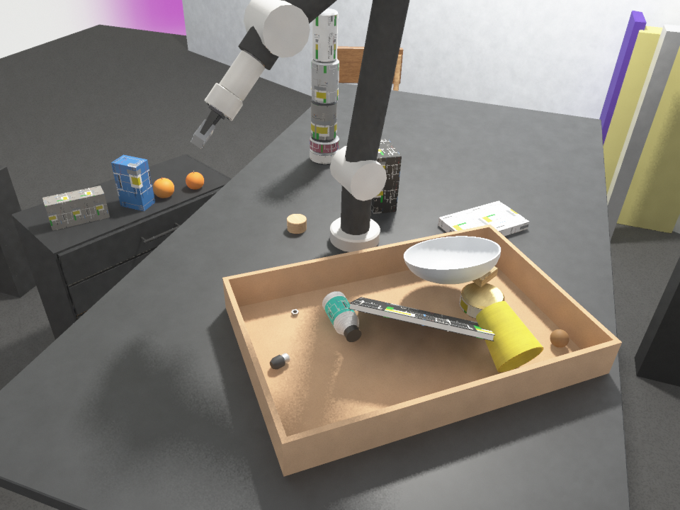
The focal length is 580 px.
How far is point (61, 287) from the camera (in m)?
1.831
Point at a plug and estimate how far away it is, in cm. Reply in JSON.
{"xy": [279, 360], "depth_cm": 99.4}
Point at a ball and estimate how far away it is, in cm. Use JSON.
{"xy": [559, 338], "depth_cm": 104.8}
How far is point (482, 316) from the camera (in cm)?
100.9
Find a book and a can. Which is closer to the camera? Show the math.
Book: at (421, 317), depth: about 97.3 cm
Can: at (325, 81), depth: about 153.0 cm
Comparison: 97.3 < 153.0
Answer: book
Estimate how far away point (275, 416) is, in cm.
83.2
